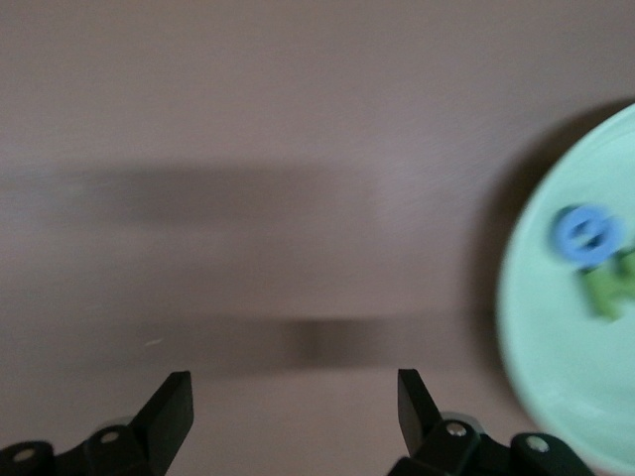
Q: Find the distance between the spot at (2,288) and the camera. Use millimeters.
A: 200 millimeters
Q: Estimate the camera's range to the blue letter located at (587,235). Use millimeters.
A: 191 millimeters
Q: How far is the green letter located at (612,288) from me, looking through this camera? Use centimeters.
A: 19.7 centimeters
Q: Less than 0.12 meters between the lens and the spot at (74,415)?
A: no
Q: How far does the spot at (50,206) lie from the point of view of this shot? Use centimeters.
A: 19.6 centimeters
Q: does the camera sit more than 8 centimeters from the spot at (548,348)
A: yes
